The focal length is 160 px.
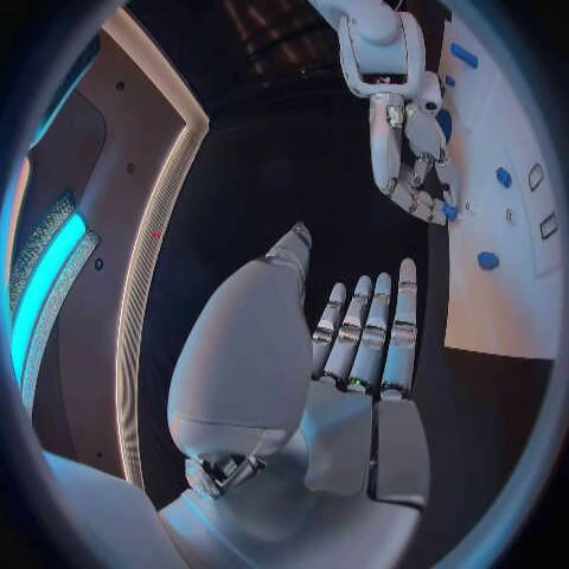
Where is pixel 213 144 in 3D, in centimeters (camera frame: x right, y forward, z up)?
(-70.5, 124.6, 109.1)

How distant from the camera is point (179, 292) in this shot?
88.8cm

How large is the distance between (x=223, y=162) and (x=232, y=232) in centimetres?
61.6

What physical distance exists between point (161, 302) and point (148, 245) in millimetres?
472

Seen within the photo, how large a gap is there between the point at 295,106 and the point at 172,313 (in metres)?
1.47

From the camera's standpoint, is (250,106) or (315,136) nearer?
(315,136)

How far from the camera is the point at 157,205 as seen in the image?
1114mm

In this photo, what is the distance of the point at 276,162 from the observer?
0.84 metres

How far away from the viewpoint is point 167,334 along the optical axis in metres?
0.86

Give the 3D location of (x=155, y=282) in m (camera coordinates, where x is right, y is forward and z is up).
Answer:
(-1.040, 1.034, 0.011)

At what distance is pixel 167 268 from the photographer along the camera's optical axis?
1.00m

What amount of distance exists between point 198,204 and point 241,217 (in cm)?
49.5

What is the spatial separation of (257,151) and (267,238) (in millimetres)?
598

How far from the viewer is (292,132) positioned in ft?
2.83

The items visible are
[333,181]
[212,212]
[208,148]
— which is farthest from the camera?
[208,148]

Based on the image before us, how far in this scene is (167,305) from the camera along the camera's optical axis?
91.0 cm

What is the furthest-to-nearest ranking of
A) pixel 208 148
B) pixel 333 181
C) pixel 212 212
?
pixel 208 148, pixel 212 212, pixel 333 181

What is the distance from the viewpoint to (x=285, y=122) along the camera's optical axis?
0.92 metres

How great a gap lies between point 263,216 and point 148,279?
1079 millimetres

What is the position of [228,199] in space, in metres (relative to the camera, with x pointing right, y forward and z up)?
(-0.364, 0.916, 0.422)

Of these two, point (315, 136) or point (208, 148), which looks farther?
point (208, 148)

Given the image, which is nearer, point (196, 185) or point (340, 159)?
point (340, 159)

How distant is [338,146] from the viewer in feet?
2.26
